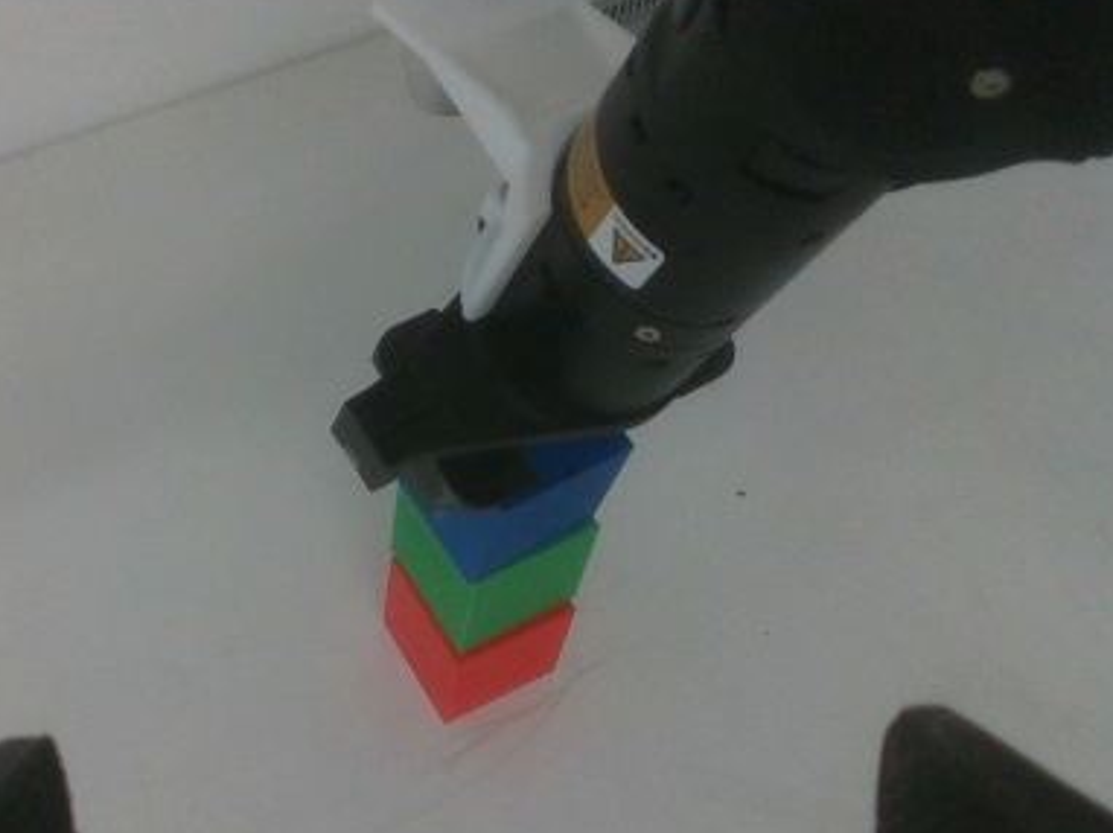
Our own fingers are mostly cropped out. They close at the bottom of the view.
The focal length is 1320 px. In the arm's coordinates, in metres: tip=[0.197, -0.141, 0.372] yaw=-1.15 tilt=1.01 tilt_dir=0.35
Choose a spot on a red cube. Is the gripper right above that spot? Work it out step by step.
Red cube: pixel (482, 659)
Where the gripper would land: below the image
Gap right in the image ≈ 0.041 m
Gap up in the image ≈ 0.185 m
Image right, in the arm's axes = (cos(yaw), sin(yaw)) = (cos(-1.15), sin(-1.15)) = (0.408, -0.913)
Image up, in the arm's axes = (-sin(yaw), cos(yaw)) = (0.913, 0.408)
Move = gap right * image right + gap up * image up = 0.041 * (0.408, -0.913) + 0.185 * (0.913, 0.408) = (0.186, 0.038) m
New position = tip + move = (0.197, -0.141) + (0.186, 0.038) = (0.383, -0.103) m
Distance to move = sqrt(0.186^2 + 0.038^2) = 0.190 m
Lined up (within 0.02 m)? 0.190 >= 0.02, so no
